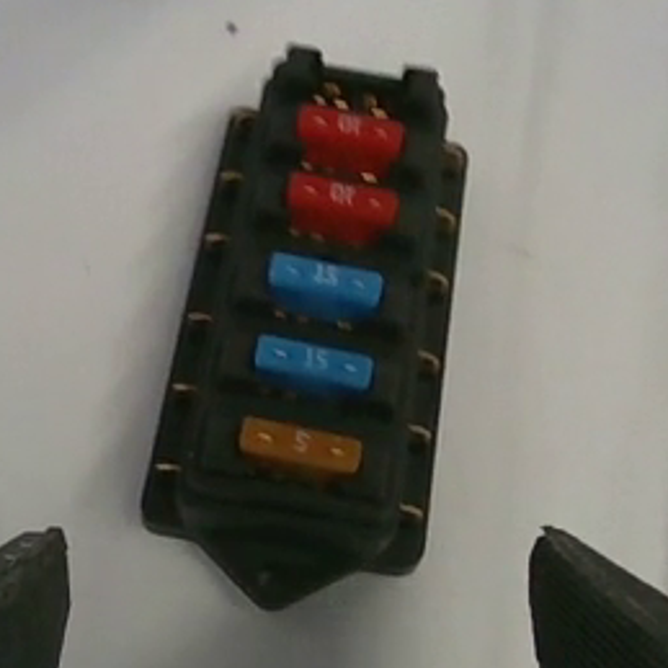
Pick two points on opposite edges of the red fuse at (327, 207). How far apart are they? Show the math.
Physical size ≈ 1.9 cm
Opposite edges: (287, 200), (393, 221)
Size in pixels = √((393 - 287)² + (221 - 200)²) = 108 px
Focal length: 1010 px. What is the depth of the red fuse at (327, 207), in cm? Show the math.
Distance = focal length × physical size / size in pixels = 1010 × 1.9 / 108 = 17.8 cm
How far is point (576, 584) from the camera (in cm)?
12.8
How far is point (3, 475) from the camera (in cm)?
18.9
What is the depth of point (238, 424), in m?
0.164
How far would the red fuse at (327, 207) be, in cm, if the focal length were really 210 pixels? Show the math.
Distance = focal length × physical size / size in pixels = 210 × 1.9 / 108 = 3.7 cm
